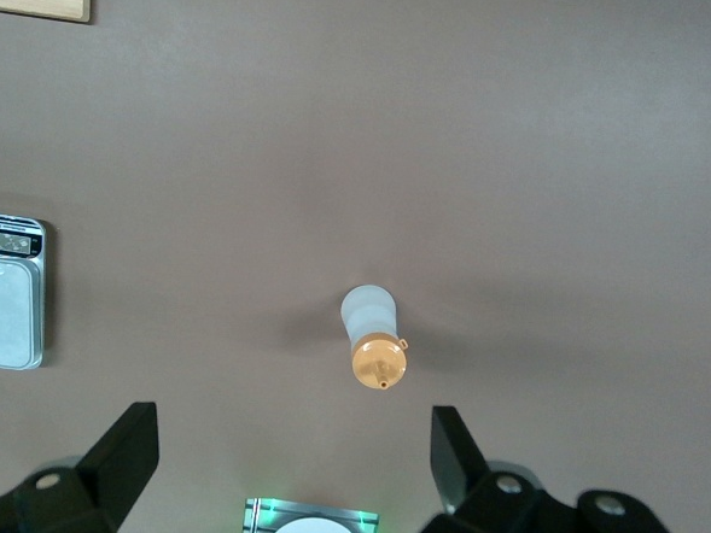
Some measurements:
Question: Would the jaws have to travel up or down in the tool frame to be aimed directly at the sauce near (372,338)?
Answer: down

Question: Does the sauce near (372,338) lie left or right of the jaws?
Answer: right

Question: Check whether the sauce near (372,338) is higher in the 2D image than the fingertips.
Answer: yes

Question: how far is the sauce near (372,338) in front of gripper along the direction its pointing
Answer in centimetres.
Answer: 29.3 centimetres

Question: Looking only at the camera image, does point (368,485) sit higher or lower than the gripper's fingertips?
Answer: lower

